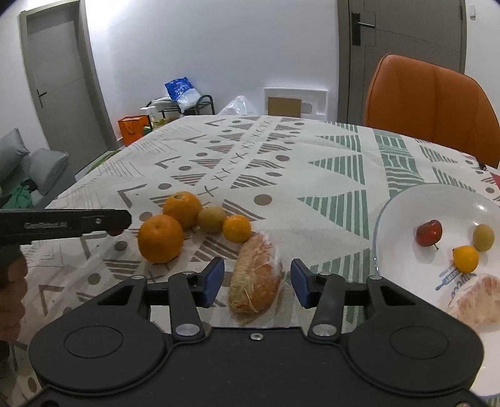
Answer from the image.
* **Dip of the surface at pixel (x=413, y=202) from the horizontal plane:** 40 deg
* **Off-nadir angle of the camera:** 50 deg
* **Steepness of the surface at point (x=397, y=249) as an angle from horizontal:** 43 deg
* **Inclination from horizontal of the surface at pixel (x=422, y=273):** 4 deg
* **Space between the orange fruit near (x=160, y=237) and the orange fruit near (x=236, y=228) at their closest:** 35 mm
